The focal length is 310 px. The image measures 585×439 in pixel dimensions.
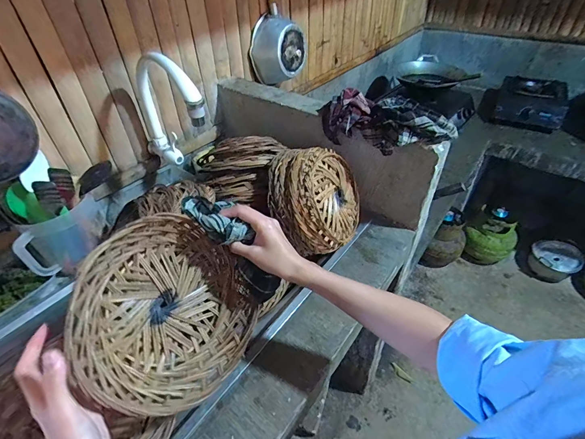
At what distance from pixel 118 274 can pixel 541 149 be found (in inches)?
66.10

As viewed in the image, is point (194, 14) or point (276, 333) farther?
point (194, 14)

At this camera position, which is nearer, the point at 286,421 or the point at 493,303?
the point at 286,421

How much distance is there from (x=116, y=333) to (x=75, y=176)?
1.426 ft

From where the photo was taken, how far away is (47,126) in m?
0.590

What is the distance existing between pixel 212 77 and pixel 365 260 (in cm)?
61.5

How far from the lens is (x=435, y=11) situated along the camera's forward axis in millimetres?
1848

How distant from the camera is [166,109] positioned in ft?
2.497

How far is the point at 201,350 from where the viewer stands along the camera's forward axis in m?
0.427

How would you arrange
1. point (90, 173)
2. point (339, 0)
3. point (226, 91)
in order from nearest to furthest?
point (90, 173), point (226, 91), point (339, 0)

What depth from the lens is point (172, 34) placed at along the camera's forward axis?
27.73 inches

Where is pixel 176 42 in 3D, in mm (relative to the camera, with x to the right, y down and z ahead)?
(-265, -405, 723)

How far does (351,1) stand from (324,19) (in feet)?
0.598

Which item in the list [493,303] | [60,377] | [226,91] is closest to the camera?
[60,377]

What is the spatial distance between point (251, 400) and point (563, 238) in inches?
72.96

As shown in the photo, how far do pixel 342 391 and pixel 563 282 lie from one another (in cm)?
127.5

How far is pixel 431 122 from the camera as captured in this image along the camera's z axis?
1.865 feet

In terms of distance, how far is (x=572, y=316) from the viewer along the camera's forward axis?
152.7 cm

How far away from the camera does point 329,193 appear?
23.58 inches

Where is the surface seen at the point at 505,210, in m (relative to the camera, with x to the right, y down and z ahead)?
(1.101, -0.045, 1.625)

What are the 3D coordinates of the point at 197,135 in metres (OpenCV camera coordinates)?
(-0.258, -0.227, 0.854)

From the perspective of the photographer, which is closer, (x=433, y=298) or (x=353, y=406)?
(x=353, y=406)

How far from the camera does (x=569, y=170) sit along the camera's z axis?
1.307 meters
